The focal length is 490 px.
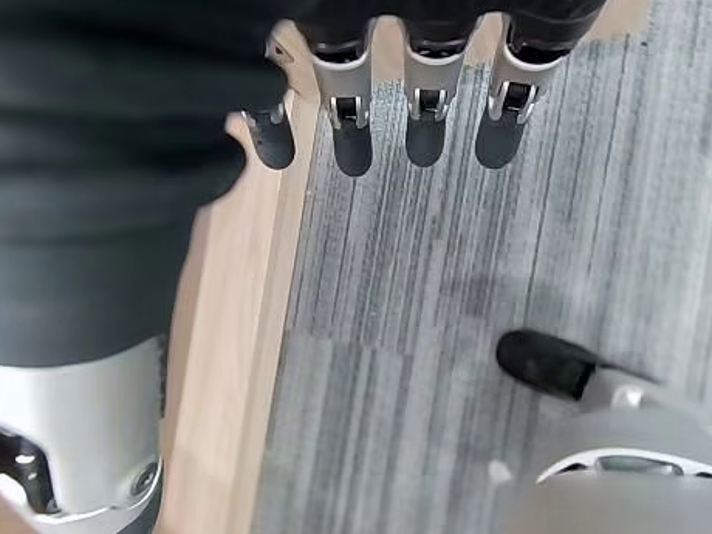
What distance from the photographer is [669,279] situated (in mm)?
544

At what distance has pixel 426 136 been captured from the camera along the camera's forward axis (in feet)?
0.601

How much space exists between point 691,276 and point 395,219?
33.8cm

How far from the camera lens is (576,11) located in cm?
9.0

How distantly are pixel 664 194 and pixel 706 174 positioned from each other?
4.3 cm

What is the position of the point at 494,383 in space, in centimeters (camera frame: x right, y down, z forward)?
(16.8, 14.2, 59.7)

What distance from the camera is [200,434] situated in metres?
0.675

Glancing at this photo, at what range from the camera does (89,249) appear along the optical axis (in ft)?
0.152

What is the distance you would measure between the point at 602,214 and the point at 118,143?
612mm

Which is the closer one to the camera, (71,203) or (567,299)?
(71,203)

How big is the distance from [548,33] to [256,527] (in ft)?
2.483

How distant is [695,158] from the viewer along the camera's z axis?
547 millimetres

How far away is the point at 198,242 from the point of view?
0.711m

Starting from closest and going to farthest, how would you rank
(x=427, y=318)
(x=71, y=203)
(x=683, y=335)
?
(x=71, y=203)
(x=683, y=335)
(x=427, y=318)

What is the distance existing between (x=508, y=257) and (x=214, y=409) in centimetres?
44.6

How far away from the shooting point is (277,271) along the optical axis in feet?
2.286

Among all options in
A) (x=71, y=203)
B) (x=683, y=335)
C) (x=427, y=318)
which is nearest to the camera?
(x=71, y=203)

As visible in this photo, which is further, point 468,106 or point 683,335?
point 468,106

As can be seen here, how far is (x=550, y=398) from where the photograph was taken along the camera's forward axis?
22.58 inches

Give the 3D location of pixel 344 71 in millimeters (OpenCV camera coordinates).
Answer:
(-3, -58, 145)

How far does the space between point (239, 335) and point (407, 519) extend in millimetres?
328

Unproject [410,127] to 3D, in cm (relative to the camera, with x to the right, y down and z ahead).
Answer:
(2.0, -5.1, 18.2)

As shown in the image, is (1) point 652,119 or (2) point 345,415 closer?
(1) point 652,119
